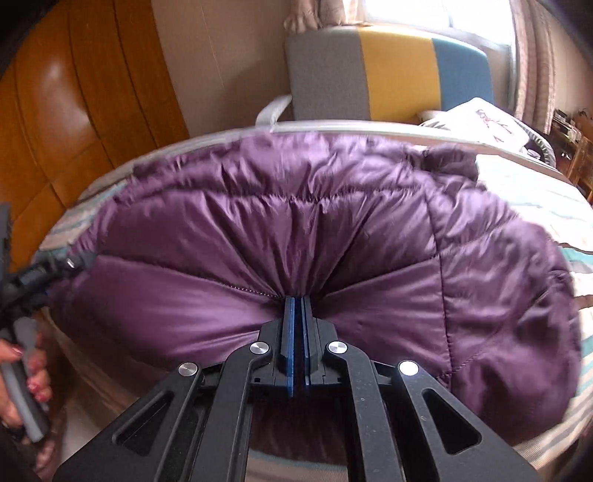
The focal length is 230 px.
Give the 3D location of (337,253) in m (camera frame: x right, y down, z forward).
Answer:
(0.022, 0.004, 0.124)

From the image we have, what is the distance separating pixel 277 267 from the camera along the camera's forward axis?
12.4 cm

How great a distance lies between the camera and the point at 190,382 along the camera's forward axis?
0.192 ft

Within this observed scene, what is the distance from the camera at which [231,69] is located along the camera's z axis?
109.6cm

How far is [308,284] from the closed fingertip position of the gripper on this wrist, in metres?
0.017

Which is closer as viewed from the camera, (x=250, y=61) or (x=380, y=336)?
(x=380, y=336)

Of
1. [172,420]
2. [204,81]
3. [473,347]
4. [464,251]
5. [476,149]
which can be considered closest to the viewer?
[172,420]

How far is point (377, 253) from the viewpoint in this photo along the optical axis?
119 millimetres

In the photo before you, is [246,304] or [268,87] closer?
[246,304]

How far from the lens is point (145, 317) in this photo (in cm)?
10.4

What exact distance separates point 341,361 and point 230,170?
142mm

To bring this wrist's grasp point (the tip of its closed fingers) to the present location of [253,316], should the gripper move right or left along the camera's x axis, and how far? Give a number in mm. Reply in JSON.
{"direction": "left", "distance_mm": 24}

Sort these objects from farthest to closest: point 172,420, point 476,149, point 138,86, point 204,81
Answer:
point 204,81 → point 138,86 → point 476,149 → point 172,420

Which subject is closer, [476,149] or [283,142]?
[283,142]

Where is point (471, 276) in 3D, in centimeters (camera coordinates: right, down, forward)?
(9.8, 1.7, 10.0)

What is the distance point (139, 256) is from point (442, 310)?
0.184 meters

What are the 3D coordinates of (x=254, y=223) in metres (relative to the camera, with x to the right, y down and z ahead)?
(-0.025, -0.014, 0.133)

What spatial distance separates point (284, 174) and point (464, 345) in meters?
0.150

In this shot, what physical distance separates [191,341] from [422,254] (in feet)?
0.432

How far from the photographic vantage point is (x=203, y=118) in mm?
1381

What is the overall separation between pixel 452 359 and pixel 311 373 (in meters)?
0.074

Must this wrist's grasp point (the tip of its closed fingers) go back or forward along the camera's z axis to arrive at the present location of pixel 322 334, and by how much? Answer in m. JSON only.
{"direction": "back", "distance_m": 0.039}

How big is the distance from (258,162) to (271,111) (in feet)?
2.180

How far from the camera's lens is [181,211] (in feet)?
0.441

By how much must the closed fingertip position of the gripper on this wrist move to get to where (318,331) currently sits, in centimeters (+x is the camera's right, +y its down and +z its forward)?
(0.8, 0.0, -3.7)

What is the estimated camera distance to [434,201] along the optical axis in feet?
0.428

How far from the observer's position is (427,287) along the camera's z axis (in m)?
0.105
